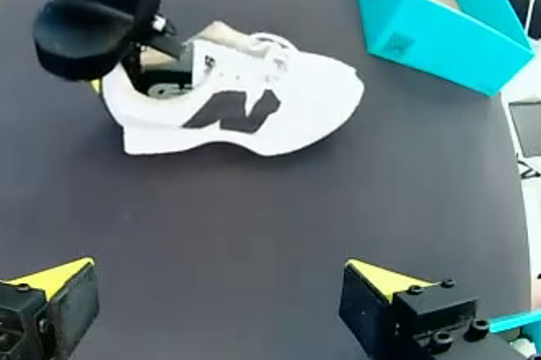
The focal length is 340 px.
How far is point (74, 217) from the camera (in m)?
0.343
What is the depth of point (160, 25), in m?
0.276
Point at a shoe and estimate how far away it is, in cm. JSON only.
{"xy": [268, 98], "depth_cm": 34.2}
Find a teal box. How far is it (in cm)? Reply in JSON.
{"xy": [475, 46], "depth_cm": 42.6}
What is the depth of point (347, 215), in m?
0.380
